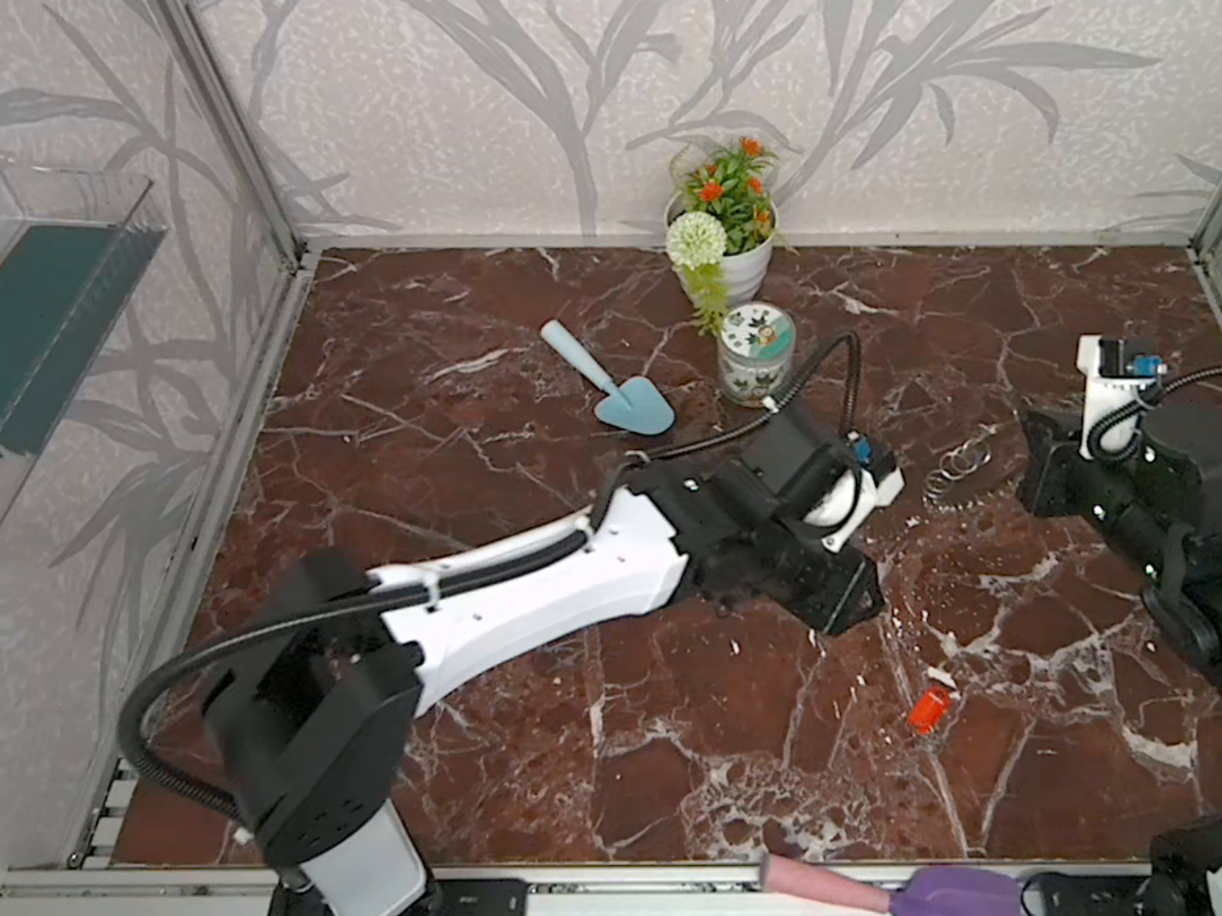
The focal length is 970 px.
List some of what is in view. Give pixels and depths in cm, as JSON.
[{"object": "red key tag", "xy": [935, 704], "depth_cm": 86.8}, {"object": "potted plant orange flowers", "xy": [719, 229], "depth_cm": 104.4}]
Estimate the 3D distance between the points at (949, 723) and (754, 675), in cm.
17.8
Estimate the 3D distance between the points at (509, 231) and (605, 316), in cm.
21.3
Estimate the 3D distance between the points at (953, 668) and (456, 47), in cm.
82.3
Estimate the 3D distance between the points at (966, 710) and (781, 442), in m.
0.394
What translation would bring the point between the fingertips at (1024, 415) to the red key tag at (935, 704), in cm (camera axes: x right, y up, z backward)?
-6.3, -26.4, -5.2
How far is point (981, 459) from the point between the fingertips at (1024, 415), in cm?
5.4
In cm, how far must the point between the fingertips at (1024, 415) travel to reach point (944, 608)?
22.7
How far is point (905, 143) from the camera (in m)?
1.186
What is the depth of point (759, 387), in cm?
105.4
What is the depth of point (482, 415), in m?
1.076
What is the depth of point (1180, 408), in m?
0.635
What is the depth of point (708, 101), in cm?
113.6
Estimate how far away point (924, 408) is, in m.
1.083
